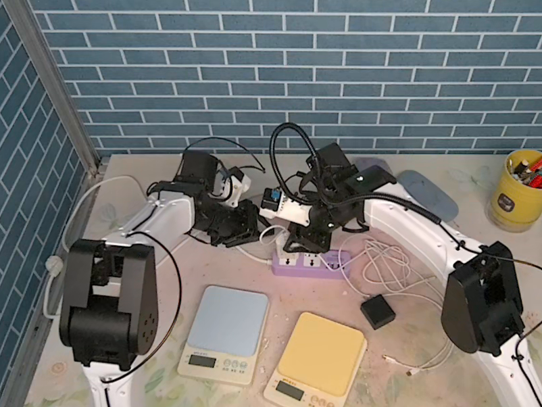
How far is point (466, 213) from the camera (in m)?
1.108
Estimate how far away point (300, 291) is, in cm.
100.1
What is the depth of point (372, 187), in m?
0.744
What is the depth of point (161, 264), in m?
1.034
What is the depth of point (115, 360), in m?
0.574
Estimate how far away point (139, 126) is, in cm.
119.3
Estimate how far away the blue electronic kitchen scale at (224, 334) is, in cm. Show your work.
Endpoints: (214, 381), (233, 288)
True size ≈ 17.1 cm
Size in pixels = √((233 - 214)² + (381 - 288)²) = 95 px
Focal length ≈ 500 px
Depth = focal length · true size / size in pixels = 500 · 17.1 / 95 = 90.0 cm
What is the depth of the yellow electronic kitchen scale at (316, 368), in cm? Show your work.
Endpoints: (280, 354), (353, 383)
True size ≈ 13.6 cm
Size in pixels = √((353 - 280)² + (383 - 354)²) = 79 px
Depth = focal length · true size / size in pixels = 500 · 13.6 / 79 = 86.1 cm
